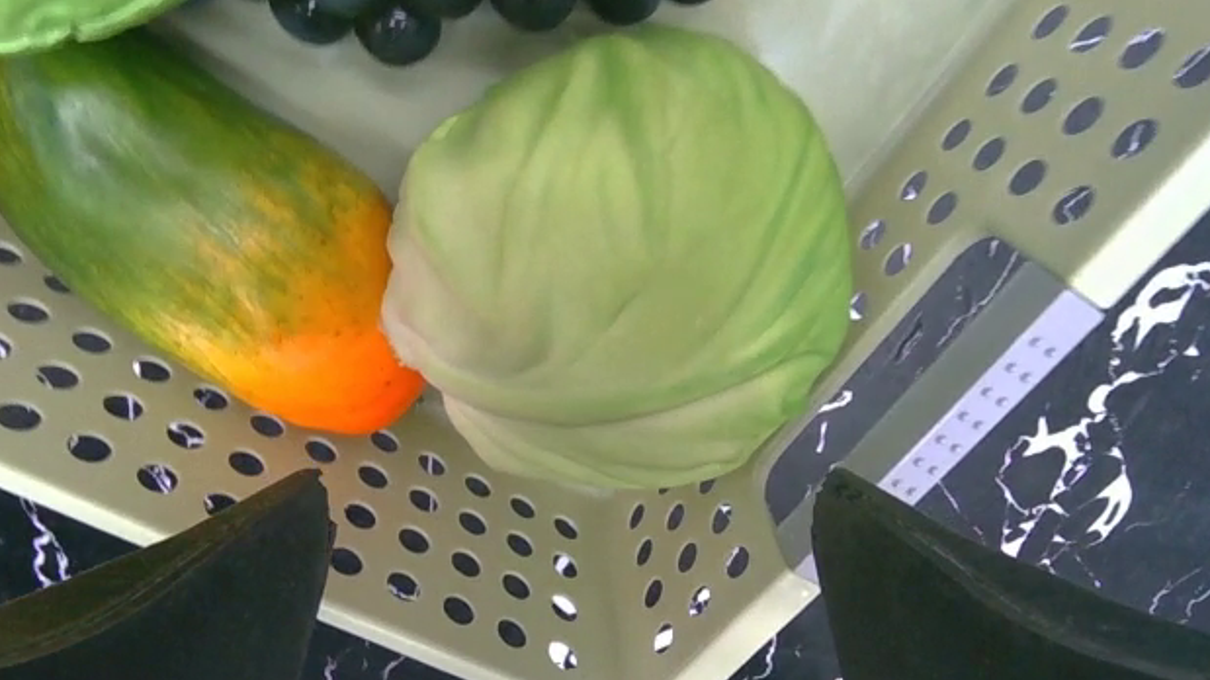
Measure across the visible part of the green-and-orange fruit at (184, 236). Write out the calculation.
Physical size ≈ 5.5 cm
Edge pixels: (127, 326), (264, 113)
Apparent size = sqrt((264 - 127)^2 + (326 - 113)^2) = 253 px
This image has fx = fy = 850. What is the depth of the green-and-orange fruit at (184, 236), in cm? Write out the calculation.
Depth = focal length * physical size / apparent size = 850 * 5.5 / 253 = 18.5 cm
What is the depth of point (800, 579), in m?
0.185
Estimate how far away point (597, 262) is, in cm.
15.0
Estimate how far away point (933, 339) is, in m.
0.179
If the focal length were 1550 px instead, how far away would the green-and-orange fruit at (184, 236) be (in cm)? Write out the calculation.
Depth = focal length * physical size / apparent size = 1550 * 5.5 / 253 = 33.7 cm
